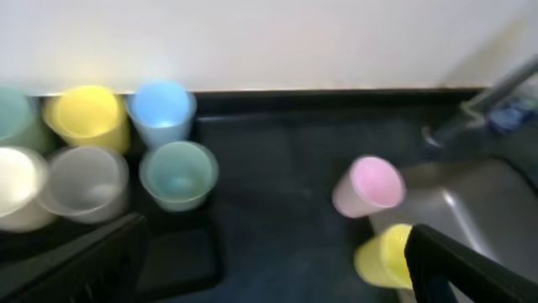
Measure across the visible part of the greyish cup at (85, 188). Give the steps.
True size: about 7.5 cm
Edges: (75, 220), (100, 148)
Apparent size = sqrt((100 - 75)^2 + (220 - 148)^2) = 76 px
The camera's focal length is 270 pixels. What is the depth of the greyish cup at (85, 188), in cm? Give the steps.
Distance from the camera = focal length * true size / apparent size = 270 * 7.5 / 76 = 26.6 cm
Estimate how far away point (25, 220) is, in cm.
27.0
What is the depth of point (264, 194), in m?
0.408
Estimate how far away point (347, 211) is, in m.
0.409
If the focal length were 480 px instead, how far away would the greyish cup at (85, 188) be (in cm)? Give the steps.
Distance from the camera = focal length * true size / apparent size = 480 * 7.5 / 76 = 47.4 cm
